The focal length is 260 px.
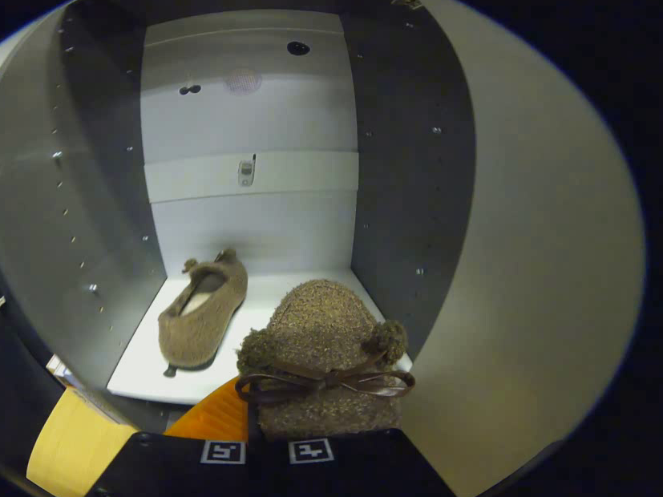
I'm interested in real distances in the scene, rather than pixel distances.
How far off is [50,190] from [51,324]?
0.137m

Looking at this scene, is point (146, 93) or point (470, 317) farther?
point (146, 93)

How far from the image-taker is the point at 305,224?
442mm

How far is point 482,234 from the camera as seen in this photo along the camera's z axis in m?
0.172

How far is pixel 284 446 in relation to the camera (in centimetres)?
5.9

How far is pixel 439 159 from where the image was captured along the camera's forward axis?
21.0 centimetres

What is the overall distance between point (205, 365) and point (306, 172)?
0.345 metres

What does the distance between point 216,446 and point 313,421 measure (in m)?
0.040

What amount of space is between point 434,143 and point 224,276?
29.9 cm

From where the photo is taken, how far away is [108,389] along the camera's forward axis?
165 mm

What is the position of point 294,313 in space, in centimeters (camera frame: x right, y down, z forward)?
(-1.9, 4.0, 13.8)

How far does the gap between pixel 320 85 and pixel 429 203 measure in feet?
0.937

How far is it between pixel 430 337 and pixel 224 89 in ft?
1.520

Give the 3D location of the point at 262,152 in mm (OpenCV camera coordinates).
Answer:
(-99, -173, 374)

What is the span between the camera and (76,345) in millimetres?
139

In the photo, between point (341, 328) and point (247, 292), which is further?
point (247, 292)

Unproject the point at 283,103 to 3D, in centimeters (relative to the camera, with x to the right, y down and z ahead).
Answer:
(-5.8, -25.9, 34.7)

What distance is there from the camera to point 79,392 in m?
0.227

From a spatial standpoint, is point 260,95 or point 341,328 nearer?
point 341,328

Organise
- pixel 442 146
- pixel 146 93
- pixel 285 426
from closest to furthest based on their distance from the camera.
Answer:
pixel 285 426
pixel 442 146
pixel 146 93

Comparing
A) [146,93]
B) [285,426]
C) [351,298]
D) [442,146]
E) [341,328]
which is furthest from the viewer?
[146,93]

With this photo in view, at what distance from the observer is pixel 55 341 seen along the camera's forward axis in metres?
0.111

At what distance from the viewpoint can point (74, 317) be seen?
14.7 centimetres
